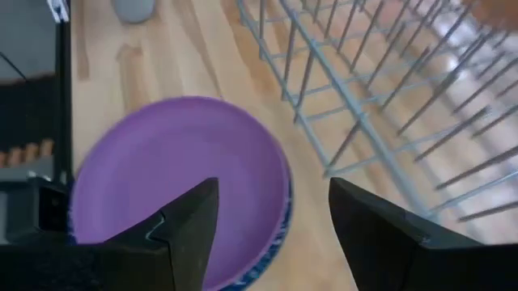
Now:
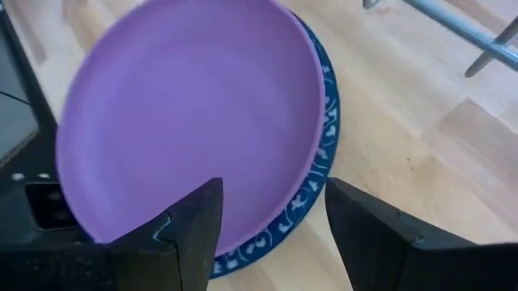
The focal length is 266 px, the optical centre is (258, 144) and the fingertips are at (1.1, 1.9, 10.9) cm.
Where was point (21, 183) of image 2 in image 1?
[37, 184]
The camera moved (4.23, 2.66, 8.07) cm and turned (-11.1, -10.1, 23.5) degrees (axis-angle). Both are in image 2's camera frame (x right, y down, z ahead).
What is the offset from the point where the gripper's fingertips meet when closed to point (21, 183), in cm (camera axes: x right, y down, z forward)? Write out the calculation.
In image 1: (37, 184)
Lens distortion: small
Without the rotation = (37, 184) rotated by (11.1, 10.1, -23.5) degrees = (130, 196)
Parallax in x = 130 − 21 = 109 px
Pixels from centre = 130 − 258 = -128 px
Depth = (focal length × move right − pixels from centre × move ahead) / parallax = (266 × 4.23 − (-128) × 8.07) / 109 = (1125.18 − (-1032.96)) / 109 = 2158.14 / 109 = 19.8 cm
Right of the camera ≈ -17.9 cm
Down from the camera ≈ 3.0 cm
From the fingertips = (right, down, depth) − fingertips = (-17.9, 3.0, 19.8) − (1.1, 1.9, 10.9) = (-19.0, 1.1, 8.9) cm
Between the fingers? no
